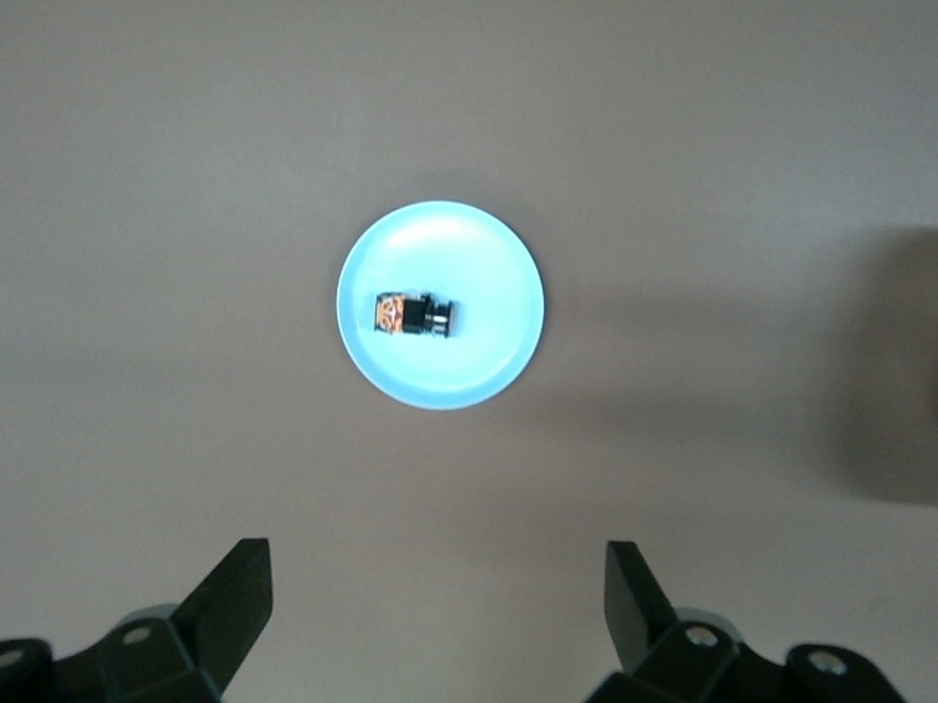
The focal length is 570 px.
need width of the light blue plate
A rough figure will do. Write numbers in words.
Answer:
Eighteen centimetres
